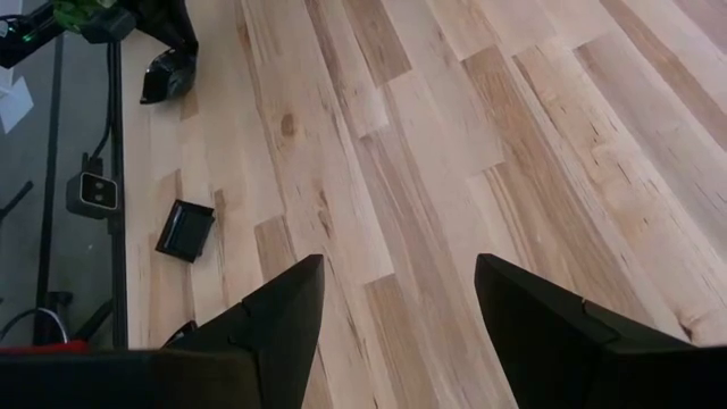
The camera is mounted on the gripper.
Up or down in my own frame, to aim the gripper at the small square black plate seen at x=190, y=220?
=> down
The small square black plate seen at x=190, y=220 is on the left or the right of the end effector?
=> left
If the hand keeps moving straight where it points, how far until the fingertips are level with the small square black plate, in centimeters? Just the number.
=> 28
